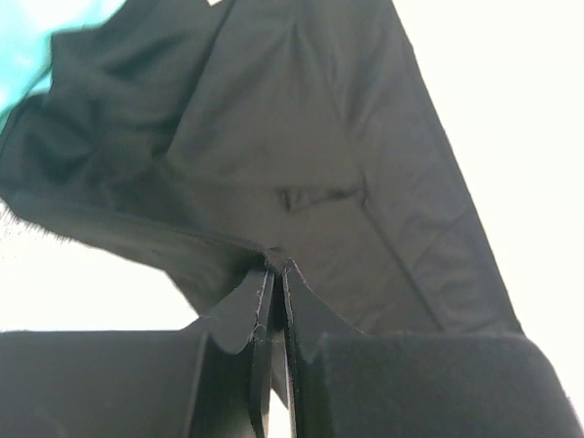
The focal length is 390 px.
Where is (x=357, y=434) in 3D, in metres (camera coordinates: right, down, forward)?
(0.006, 0.019, 0.034)

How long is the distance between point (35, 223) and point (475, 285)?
44.5 centimetres

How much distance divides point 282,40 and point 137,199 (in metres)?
0.14

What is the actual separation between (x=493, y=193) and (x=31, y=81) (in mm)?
426

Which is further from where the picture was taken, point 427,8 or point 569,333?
point 569,333

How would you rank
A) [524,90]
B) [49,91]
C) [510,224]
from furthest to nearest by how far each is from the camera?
[510,224], [524,90], [49,91]

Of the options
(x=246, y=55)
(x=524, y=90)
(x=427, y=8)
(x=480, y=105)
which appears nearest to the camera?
(x=246, y=55)

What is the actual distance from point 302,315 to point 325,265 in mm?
249

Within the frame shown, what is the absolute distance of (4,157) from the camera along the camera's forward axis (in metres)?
0.19

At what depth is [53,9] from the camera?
0.582 ft

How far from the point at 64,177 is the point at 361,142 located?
21.9 centimetres

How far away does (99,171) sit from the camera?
0.23 meters

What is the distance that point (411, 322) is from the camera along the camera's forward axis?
0.42 m

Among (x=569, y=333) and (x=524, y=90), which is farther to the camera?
(x=569, y=333)

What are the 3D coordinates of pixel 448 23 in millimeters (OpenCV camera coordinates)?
(134, -167, 330)

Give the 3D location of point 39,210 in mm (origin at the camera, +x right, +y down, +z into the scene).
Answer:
(-139, -5, 205)

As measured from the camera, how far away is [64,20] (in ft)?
0.59

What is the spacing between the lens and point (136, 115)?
9.09 inches

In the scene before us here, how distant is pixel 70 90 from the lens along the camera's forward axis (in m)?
0.20

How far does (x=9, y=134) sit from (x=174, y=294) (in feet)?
0.47

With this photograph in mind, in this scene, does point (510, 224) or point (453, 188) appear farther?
point (510, 224)

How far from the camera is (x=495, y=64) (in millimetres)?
372

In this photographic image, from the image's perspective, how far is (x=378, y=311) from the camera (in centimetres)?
38.7
